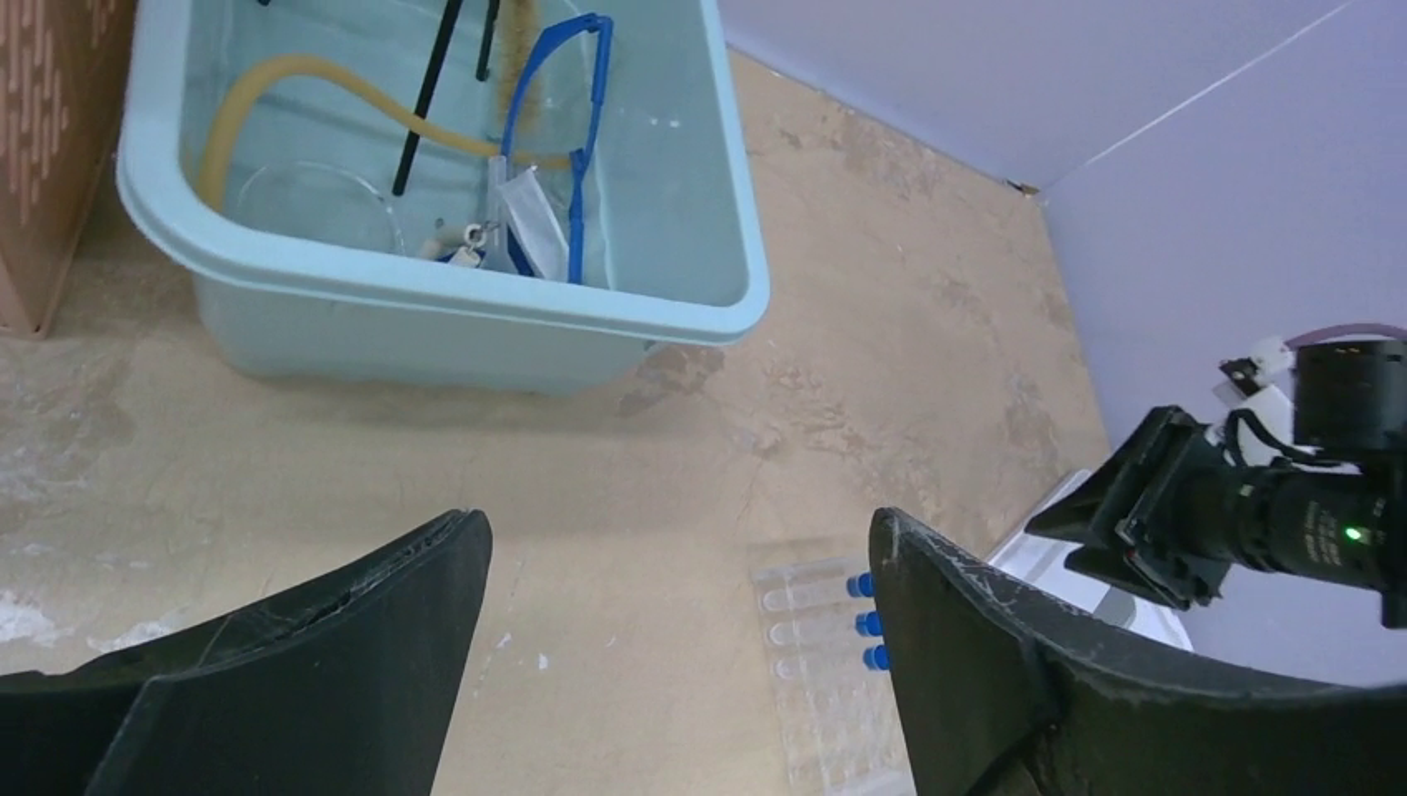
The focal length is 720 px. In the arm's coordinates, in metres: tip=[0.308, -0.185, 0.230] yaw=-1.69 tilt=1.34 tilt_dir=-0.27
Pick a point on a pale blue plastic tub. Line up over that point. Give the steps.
Pale blue plastic tub: pixel (291, 289)
Spot straight below the gripper: (415, 645)
Gap right in the image ≈ -0.081 m
Gap up in the image ≈ 0.073 m
Image right, in the arm's axes = (cos(yaw), sin(yaw)) = (cos(-1.69), sin(-1.69)) = (-0.119, -0.993)
Image up, in the arm's axes = (-sin(yaw), cos(yaw)) = (0.993, -0.119)
Move = gap right * image right + gap up * image up = -0.081 * (-0.119, -0.993) + 0.073 * (0.993, -0.119) = (0.082, 0.072) m
New position = tip + move = (0.308, -0.185) + (0.082, 0.072) = (0.390, -0.113) m
Length of the move = sqrt(0.082^2 + 0.072^2) = 0.109 m
Lined up already (within 0.02 m)? 0.109 >= 0.02, so no
